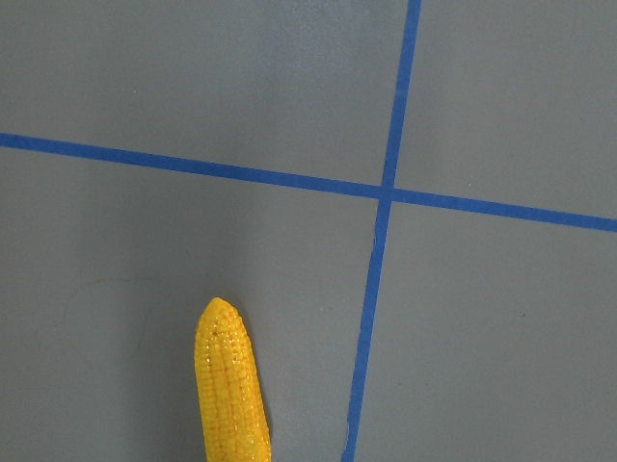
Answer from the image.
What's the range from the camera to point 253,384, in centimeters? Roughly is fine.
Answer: Approximately 32 cm
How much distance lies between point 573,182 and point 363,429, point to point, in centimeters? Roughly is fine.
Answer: Approximately 25 cm
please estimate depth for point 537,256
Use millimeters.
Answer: Approximately 350 mm
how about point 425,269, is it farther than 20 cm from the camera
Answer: Yes
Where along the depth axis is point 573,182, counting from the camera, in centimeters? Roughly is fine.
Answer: Approximately 35 cm
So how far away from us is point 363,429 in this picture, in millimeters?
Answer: Approximately 348 mm
